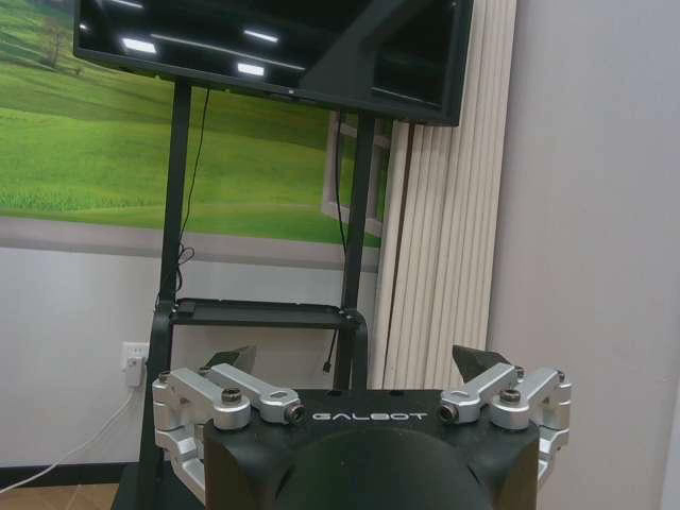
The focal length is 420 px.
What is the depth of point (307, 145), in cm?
128.0
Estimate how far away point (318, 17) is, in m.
1.027
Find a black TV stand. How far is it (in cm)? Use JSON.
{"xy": [185, 312], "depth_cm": 103.3}
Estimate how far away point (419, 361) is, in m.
1.283
